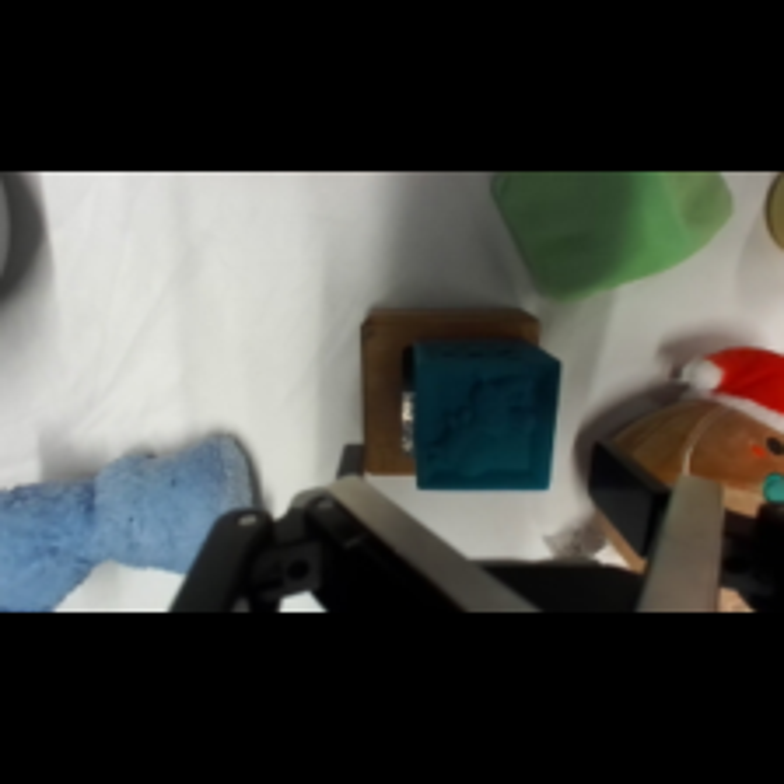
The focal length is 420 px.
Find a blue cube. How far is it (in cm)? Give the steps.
Pixel: (484, 411)
Endpoints: (418, 414), (554, 414)
Apparent size = 554 - 418 = 136 px
True size ≈ 5.3 cm
Distance from the camera = focal length · true size / apparent size = 420 · 5.3 / 136 = 16.4 cm
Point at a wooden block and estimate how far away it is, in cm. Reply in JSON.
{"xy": [386, 334], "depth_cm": 21.1}
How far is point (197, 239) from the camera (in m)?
0.235
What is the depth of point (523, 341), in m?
0.203
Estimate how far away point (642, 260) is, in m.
0.192
